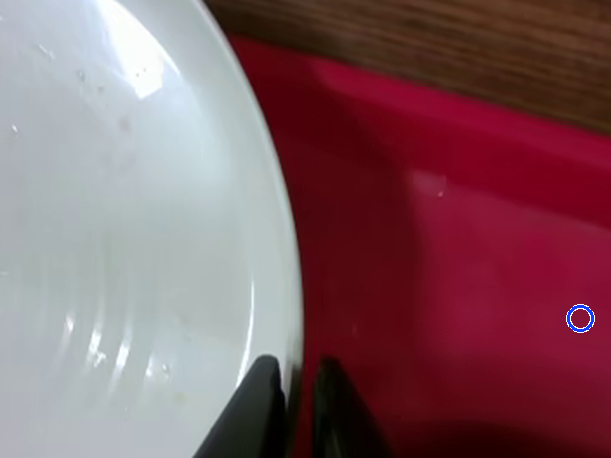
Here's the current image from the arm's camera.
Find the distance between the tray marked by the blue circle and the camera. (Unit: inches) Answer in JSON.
{"result_in": 4.4}
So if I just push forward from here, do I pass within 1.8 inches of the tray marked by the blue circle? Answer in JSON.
{"result": false}
